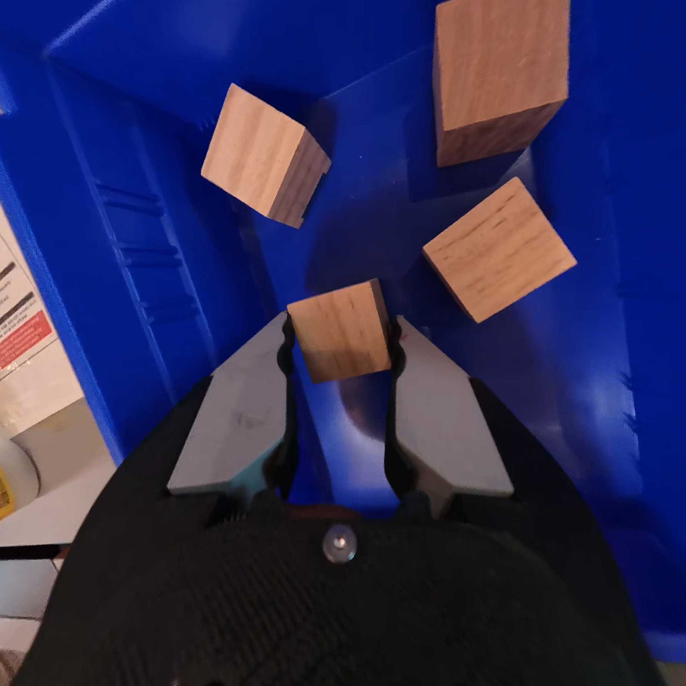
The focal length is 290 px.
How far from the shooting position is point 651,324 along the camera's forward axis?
0.401ft

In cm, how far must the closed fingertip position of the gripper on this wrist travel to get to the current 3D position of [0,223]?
29.1

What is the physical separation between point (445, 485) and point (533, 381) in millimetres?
122

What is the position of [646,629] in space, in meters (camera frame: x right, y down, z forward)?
(0.128, 0.121, 0.122)

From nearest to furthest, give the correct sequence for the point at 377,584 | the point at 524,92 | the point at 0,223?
the point at 377,584
the point at 524,92
the point at 0,223

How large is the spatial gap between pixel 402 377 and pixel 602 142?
0.137 m

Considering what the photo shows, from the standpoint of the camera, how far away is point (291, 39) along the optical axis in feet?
0.374

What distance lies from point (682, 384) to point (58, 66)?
26.1 centimetres

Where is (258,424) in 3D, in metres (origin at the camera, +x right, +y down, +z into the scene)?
(-0.022, 0.022, 0.076)

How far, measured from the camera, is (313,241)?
0.165 metres

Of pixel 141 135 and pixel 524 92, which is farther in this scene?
pixel 141 135

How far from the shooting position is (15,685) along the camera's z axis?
0.039 meters

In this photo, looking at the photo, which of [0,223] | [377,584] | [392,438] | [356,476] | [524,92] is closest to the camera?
[377,584]

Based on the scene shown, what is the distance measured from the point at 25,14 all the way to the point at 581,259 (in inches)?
8.70

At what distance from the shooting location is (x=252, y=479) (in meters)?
0.066

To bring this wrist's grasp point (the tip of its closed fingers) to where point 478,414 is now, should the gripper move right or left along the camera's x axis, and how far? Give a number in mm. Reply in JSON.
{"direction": "right", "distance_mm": 38}

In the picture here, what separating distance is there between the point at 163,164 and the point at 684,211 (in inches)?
8.15

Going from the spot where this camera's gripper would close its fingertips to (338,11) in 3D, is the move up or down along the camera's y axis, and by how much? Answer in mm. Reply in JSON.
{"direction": "up", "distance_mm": 110}

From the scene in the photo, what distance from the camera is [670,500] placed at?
0.134 m

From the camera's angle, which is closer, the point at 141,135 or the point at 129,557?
the point at 129,557

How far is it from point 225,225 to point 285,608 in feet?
0.564

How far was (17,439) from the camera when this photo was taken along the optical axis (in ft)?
0.959

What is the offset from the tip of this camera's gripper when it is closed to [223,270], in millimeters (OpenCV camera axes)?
(-65, -25, 4)

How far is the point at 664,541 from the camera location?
144mm

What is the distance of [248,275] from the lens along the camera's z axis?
17.5cm

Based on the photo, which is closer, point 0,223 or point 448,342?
point 448,342

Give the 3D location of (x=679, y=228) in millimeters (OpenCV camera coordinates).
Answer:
(118, -40, 101)
